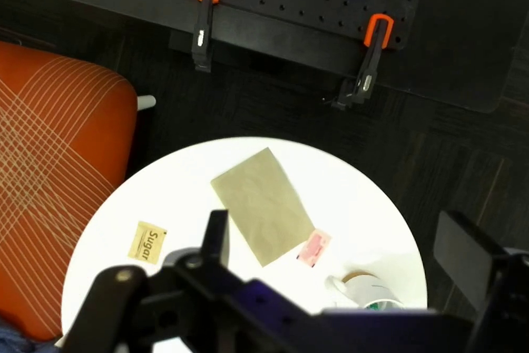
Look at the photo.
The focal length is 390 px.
**Starting your eye at the yellow packet at (149, 237) in the image and moving it to the pink packet at (313, 249), does your gaze move right or left?**
Right

**Told to pick the object farther right in the photo, which should the robot choose: the pink packet at (313, 249) or the yellow packet at (149, 237)?**
The pink packet

